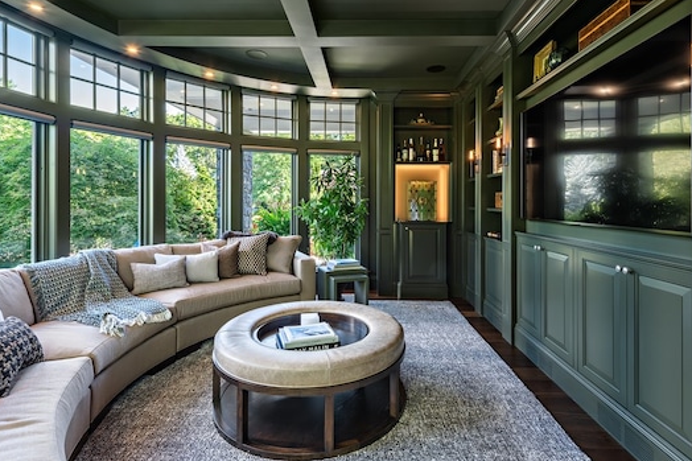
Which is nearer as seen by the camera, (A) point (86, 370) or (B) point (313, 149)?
(A) point (86, 370)

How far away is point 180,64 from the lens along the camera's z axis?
382 centimetres

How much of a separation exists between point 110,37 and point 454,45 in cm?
337

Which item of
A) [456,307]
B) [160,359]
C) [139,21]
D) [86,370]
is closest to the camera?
[86,370]

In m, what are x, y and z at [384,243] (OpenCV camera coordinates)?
(0.53, 0.18, 5.15)

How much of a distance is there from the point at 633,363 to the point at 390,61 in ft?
12.1

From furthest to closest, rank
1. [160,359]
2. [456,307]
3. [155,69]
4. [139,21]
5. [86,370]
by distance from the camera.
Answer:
[456,307], [155,69], [139,21], [160,359], [86,370]

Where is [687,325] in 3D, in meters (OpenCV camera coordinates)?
(1.50, 0.41, 1.69)

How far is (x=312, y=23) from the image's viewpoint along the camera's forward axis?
9.90 feet

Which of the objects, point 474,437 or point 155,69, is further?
point 155,69

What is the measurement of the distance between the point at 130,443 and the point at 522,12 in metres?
4.03

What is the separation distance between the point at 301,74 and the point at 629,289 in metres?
4.13

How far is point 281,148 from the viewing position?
4952 mm

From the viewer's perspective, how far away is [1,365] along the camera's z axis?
1529 mm

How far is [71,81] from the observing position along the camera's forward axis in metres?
3.16

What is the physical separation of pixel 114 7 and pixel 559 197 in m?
4.03

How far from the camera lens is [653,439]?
1.88m

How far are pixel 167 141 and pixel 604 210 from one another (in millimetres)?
4134

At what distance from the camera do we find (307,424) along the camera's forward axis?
2.03 meters

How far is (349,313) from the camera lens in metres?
2.67

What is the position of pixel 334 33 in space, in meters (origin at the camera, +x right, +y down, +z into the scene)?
(-0.12, -1.87, 3.29)

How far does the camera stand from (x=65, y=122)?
308 centimetres
